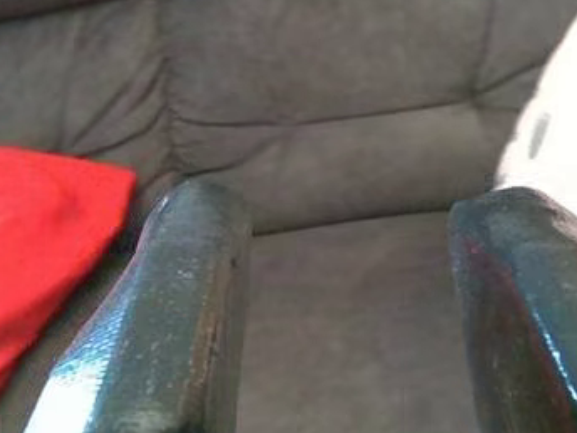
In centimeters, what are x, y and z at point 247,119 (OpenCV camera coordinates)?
(-5.0, -12.1, 82.9)

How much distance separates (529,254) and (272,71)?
29.76 inches

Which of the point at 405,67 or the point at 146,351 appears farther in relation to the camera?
the point at 405,67

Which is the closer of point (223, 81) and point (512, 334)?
point (512, 334)

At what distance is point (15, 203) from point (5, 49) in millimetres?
225

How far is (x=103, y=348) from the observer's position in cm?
6.3

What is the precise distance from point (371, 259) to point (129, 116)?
1.171 ft

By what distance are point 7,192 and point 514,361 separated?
79.9cm

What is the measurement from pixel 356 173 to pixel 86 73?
0.364 metres

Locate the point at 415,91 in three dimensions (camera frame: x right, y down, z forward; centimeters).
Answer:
(14.9, -14.8, 78.2)

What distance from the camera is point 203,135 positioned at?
0.846 m

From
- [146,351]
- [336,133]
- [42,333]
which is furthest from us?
[336,133]

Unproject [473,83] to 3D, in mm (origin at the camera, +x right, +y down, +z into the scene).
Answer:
(216, -156, 772)

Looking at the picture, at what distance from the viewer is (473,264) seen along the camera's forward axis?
87 millimetres

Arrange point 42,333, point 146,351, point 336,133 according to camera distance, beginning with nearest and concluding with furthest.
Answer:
point 146,351 < point 42,333 < point 336,133

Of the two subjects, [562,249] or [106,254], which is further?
[106,254]

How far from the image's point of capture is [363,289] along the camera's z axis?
2.270 feet

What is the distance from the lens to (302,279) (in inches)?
29.02

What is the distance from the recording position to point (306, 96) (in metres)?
0.805

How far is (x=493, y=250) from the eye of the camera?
7.9 centimetres

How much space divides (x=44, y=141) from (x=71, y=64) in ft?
0.340

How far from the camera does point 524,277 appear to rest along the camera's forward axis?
2.79 inches

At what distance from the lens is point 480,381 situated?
90mm
